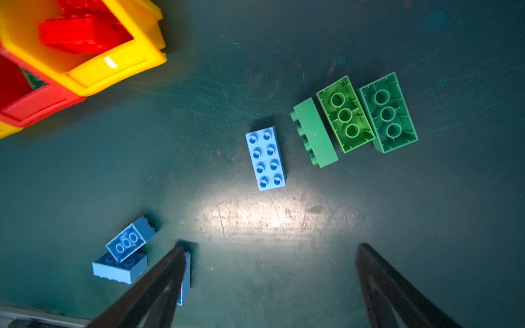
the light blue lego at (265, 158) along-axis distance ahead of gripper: 5 in.
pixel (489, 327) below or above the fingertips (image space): Below.
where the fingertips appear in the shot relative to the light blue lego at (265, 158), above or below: Below.
